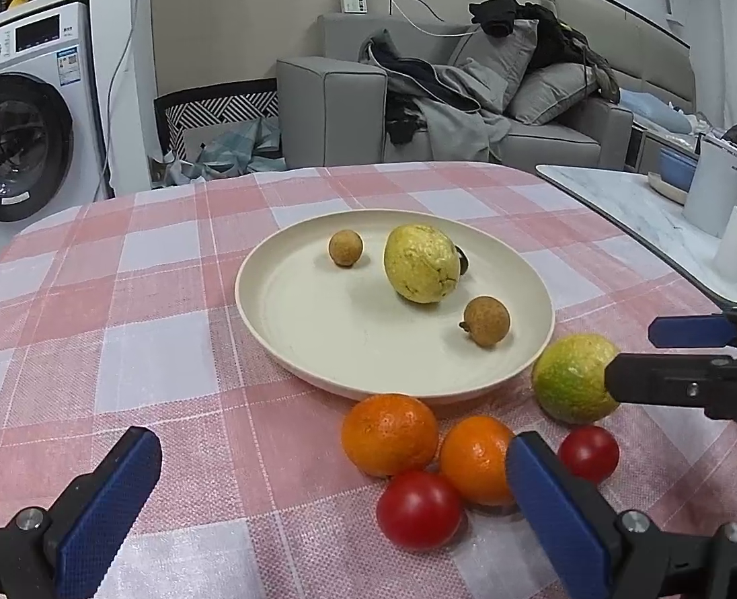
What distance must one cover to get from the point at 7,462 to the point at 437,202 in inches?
16.85

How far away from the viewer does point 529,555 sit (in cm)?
13.8

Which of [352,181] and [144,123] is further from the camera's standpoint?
[144,123]

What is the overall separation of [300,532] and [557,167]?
103.3cm

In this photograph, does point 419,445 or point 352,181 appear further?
point 352,181

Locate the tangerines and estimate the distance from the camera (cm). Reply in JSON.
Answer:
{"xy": [389, 435], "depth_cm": 14.7}

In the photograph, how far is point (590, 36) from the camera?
5.934ft

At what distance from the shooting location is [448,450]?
5.91 inches

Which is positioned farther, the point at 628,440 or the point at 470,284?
the point at 470,284

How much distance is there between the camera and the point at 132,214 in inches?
14.83

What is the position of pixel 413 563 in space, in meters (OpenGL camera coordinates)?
(0.020, -0.102, -0.137)

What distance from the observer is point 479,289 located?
0.29 metres

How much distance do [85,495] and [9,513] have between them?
0.13 meters

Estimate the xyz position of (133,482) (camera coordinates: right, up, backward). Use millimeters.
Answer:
(-58, -46, -84)

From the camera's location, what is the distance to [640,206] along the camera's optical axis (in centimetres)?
78.9

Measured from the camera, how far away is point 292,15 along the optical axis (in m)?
1.42

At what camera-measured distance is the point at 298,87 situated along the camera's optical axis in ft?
3.97

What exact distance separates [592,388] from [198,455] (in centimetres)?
18.5
